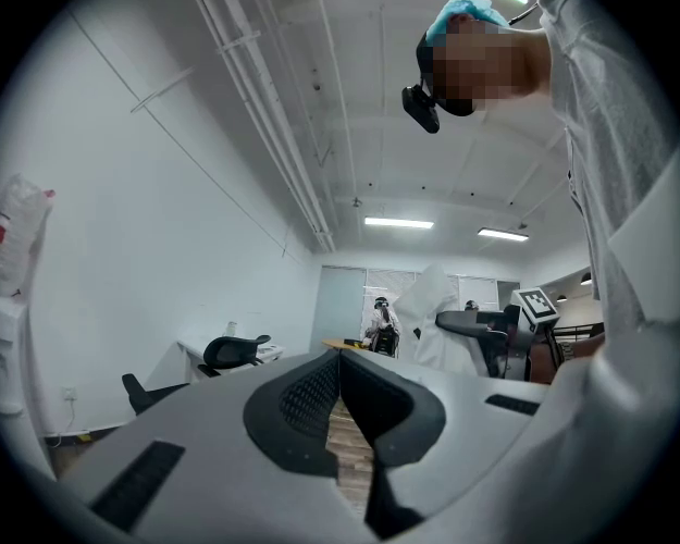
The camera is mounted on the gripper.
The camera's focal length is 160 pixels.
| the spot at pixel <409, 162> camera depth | 251.0 cm |
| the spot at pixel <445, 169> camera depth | 243.4 cm |
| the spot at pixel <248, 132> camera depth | 147.9 cm |
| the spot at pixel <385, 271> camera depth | 380.9 cm |
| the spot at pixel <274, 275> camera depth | 246.9 cm |
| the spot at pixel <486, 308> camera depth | 313.2 cm |
